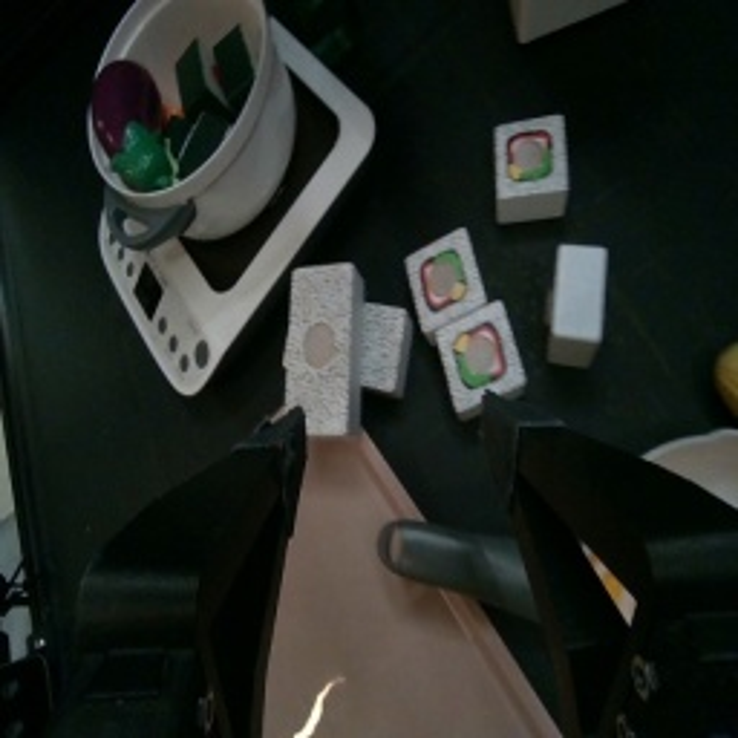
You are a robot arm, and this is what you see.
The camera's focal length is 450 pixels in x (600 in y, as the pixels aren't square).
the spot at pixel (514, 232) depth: 27 cm
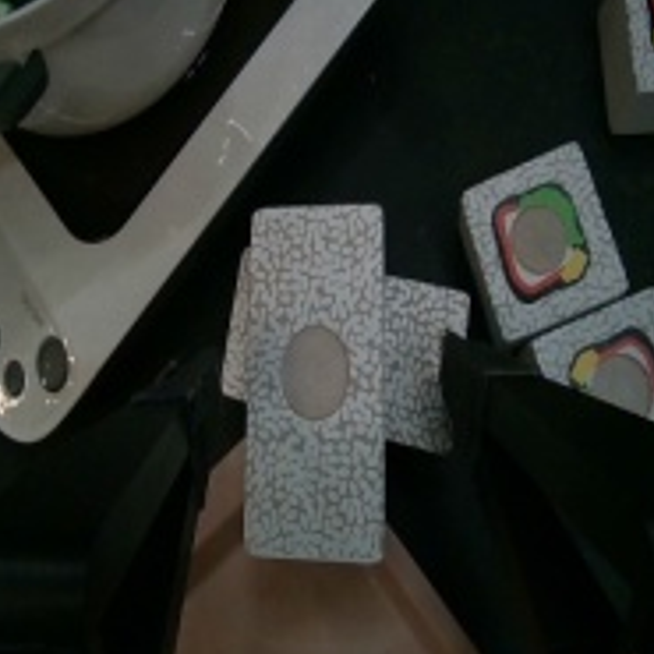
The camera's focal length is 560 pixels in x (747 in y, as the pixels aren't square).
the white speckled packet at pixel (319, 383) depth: 15 cm
